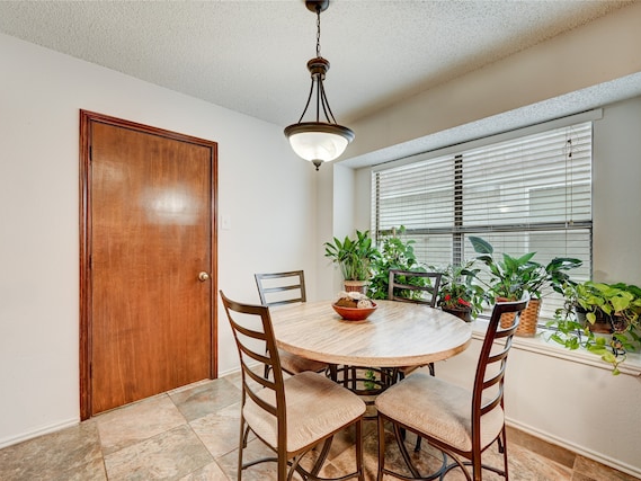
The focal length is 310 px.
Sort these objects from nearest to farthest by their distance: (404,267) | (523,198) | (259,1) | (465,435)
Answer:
(465,435), (259,1), (523,198), (404,267)

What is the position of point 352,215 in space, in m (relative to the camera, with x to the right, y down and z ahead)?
(0.37, -0.29, 3.65)

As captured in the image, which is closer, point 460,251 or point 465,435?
point 465,435

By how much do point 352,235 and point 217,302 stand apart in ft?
5.45

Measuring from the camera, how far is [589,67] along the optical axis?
1.77 m

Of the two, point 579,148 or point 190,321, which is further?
point 190,321

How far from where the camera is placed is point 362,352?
1.30 meters

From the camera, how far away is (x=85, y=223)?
213 centimetres

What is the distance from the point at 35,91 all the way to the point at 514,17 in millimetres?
2927

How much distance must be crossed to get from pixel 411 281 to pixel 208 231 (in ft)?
6.03

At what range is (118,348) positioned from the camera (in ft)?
7.47

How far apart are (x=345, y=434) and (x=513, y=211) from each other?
81.1 inches

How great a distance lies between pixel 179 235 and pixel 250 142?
115 centimetres

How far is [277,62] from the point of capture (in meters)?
2.16

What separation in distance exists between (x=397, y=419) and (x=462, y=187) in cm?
209

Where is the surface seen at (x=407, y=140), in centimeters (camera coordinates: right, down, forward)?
(76, -88, 271)

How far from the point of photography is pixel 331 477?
5.24 ft

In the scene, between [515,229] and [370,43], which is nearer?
[370,43]

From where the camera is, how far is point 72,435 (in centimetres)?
196

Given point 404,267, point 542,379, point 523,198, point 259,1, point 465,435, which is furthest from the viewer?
point 404,267

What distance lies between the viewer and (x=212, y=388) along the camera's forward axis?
2601mm

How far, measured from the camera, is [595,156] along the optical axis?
2.04 metres

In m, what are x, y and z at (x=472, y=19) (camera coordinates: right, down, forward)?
(0.86, -1.26, 1.76)
